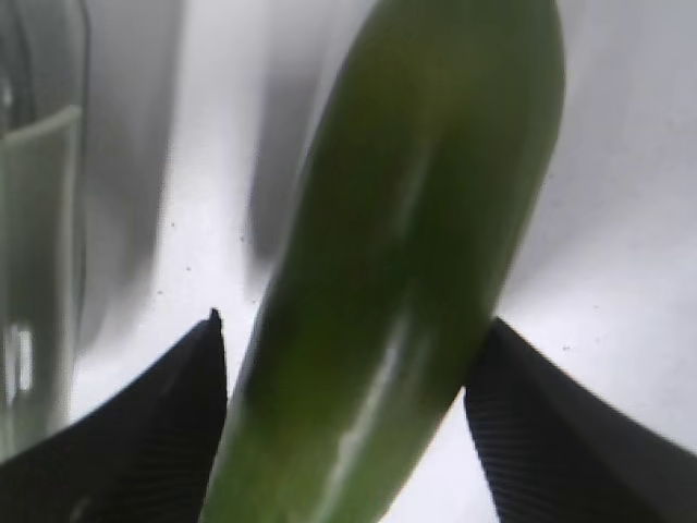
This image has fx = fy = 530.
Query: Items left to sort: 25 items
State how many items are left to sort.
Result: There are 25 items left to sort.
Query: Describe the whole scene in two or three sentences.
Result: A long, dark green cucumber runs diagonally through the middle of the view, over a pale surface. Two dark gripper fingers reach in from the lower corners on either side of it. Along the left edge is part of a clear, shiny object that looks like glass or plastic.
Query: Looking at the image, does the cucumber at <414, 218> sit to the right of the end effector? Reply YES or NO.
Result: YES
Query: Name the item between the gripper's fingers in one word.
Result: Cucumber
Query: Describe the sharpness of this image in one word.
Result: Blurry
